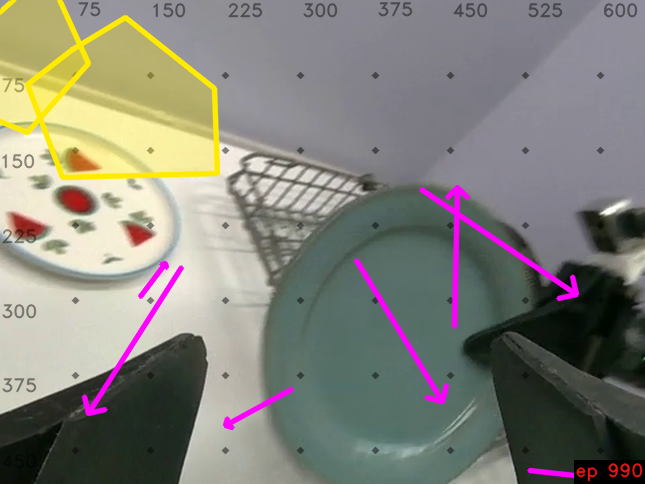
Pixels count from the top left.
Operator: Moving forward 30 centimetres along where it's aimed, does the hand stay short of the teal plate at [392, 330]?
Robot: No
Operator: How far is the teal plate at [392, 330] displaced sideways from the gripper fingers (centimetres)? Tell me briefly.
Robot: From here, 2.2 centimetres to the right.
